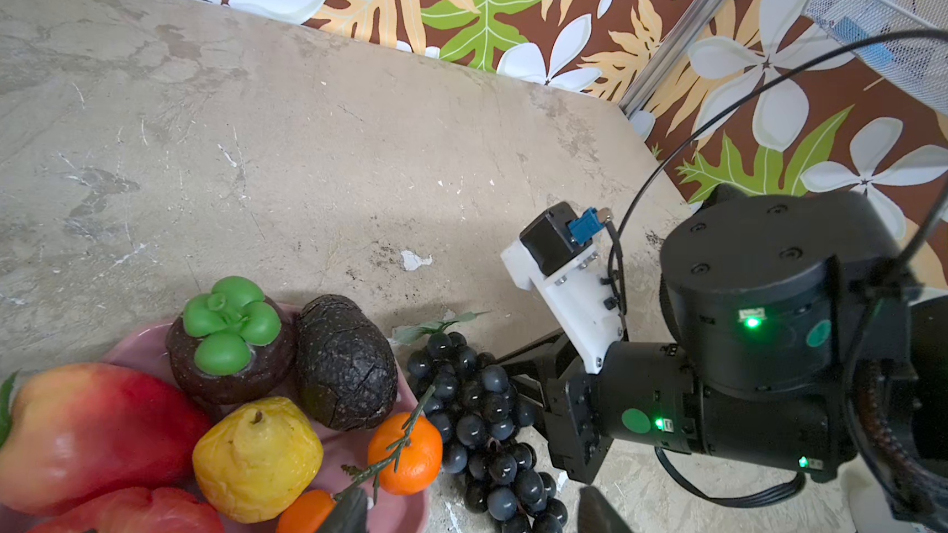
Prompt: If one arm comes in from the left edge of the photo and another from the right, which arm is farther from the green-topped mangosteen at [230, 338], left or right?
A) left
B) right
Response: B

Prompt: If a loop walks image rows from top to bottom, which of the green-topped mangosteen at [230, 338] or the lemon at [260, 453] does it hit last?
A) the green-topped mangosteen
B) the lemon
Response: B

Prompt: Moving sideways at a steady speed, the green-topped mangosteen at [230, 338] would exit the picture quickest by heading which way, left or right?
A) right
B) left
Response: B

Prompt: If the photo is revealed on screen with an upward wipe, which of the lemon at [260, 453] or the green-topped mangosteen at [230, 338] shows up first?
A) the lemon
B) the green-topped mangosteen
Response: A

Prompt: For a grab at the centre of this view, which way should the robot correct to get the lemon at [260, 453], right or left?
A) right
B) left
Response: B

